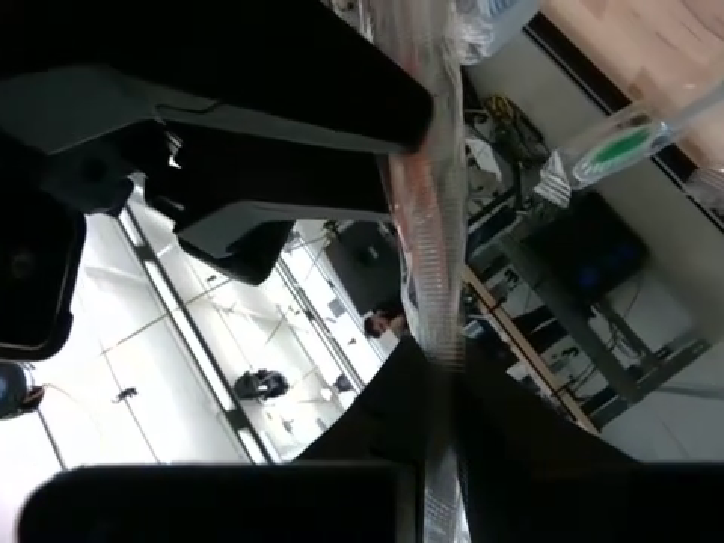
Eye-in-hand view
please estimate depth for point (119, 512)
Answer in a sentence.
By my estimate, point (119, 512) is 36 mm from the camera.
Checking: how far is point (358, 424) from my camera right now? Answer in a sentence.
The camera sees point (358, 424) at a depth of 68 mm.
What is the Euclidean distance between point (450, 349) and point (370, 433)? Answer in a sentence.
A straight line from point (450, 349) to point (370, 433) would be 33 mm long.
